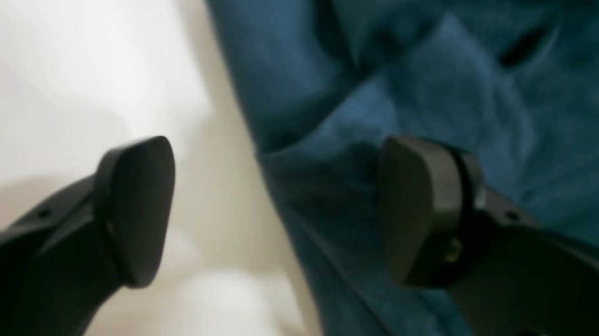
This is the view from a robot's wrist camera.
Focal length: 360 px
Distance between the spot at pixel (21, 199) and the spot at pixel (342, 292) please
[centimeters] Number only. 14.6
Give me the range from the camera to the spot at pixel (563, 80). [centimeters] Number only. 14.6
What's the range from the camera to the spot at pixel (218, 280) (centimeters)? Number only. 15.7
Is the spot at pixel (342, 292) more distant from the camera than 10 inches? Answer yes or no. no
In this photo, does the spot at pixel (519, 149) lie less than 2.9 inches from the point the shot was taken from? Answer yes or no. no
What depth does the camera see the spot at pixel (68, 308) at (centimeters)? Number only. 6.8
